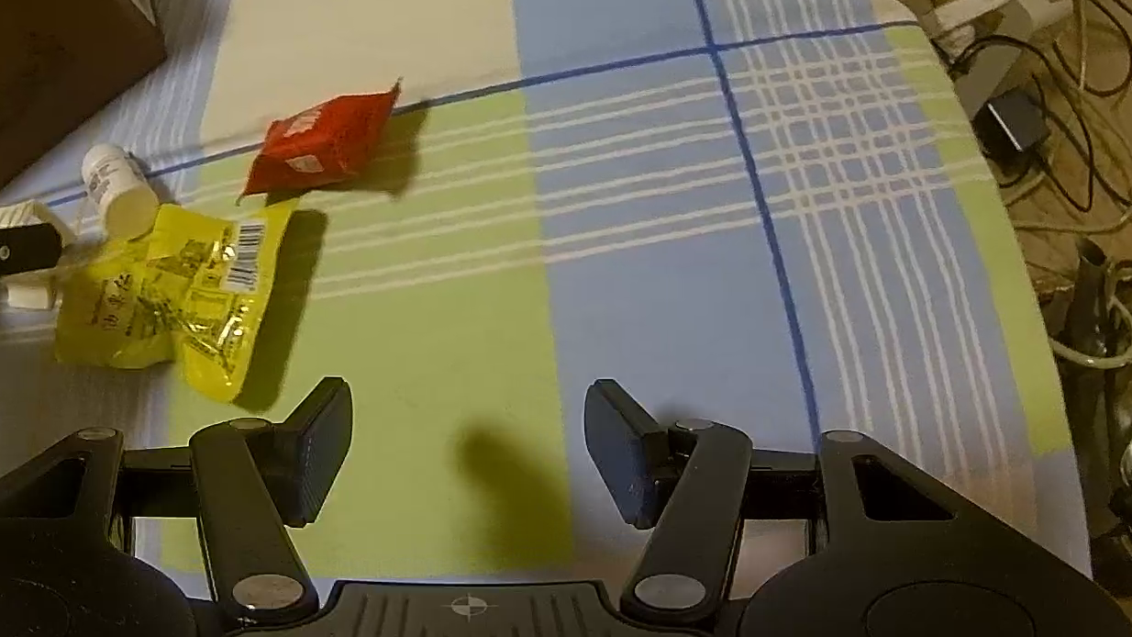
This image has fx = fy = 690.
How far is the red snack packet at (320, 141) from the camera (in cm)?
25.7
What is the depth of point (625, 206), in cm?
22.8
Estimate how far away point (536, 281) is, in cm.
22.5
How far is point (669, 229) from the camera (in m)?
0.221
